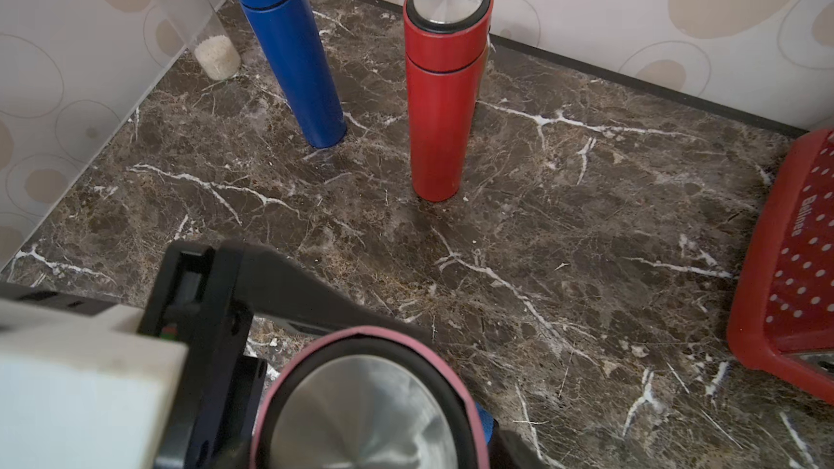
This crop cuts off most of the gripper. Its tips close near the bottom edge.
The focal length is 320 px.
sideways offset the steel cap @ 363,454 vs gripper
Answer: Left 0.3 centimeters
Estimate how far from the lens the steel cap @ 363,454 is.
Answer: Around 8.0 centimeters
